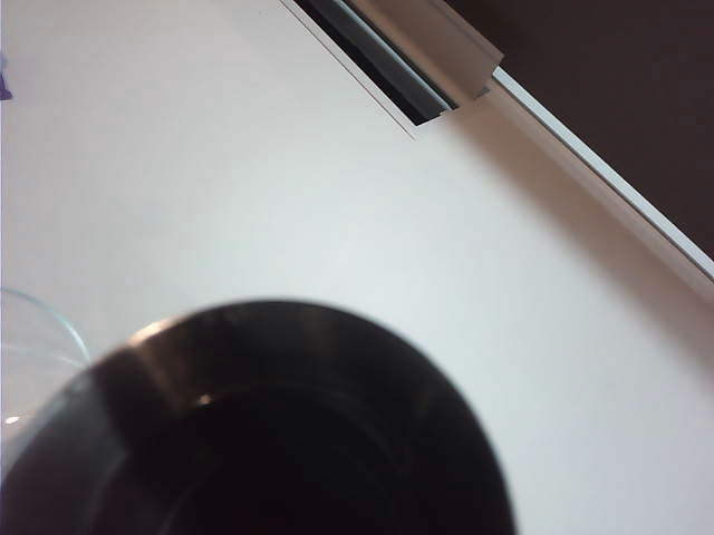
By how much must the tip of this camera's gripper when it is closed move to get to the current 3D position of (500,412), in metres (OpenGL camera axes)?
(0.105, -0.066, -0.260)

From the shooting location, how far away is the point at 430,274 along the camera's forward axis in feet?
1.32

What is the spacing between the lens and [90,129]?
391 millimetres

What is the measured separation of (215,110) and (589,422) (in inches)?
15.20

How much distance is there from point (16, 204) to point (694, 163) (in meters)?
0.53

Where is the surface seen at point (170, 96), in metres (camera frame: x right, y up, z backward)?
(-0.163, 0.143, -0.430)

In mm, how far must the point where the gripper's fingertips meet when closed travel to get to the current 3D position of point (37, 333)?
279

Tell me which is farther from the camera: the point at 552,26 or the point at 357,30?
the point at 357,30

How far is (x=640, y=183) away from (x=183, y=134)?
0.41 m

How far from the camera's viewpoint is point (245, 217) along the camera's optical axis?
386 millimetres

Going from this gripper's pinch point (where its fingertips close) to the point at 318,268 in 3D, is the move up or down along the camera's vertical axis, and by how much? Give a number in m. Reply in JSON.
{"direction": "up", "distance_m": 0.036}

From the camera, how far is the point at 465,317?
39.1cm

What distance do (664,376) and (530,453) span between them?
0.490 ft

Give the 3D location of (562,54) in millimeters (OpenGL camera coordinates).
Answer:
(186, 198, -475)

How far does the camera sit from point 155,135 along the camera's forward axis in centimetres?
40.4

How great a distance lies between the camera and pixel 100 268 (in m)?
0.34

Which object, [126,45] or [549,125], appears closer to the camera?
[126,45]

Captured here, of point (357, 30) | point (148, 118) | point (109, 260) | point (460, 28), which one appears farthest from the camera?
point (357, 30)

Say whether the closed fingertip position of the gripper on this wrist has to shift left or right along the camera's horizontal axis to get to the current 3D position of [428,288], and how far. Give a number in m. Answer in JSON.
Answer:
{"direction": "right", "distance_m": 0.060}

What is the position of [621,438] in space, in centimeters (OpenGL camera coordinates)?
(18.8, -12.6, -37.0)

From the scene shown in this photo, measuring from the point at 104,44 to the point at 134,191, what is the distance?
164 mm

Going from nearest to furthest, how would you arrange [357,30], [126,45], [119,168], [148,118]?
[119,168] < [148,118] < [126,45] < [357,30]

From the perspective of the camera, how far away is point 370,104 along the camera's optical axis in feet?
1.61

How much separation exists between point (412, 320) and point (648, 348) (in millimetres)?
206

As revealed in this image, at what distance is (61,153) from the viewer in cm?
37.3

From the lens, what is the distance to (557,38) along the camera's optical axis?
0.47 meters
